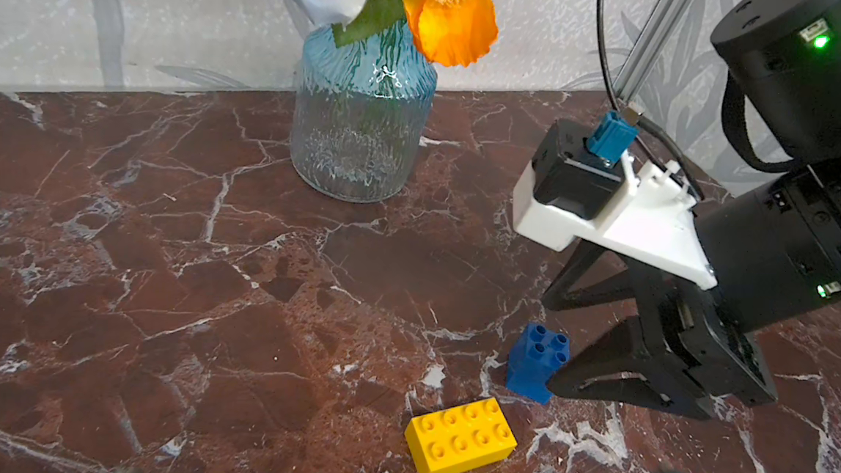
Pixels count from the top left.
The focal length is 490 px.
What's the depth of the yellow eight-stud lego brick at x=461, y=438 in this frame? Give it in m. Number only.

0.308

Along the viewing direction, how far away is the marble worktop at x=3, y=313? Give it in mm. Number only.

310

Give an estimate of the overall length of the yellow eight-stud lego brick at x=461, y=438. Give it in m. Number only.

0.067

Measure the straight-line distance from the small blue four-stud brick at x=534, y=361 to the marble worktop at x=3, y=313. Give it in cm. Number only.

34.7

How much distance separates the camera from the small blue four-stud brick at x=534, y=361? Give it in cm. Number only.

34.5

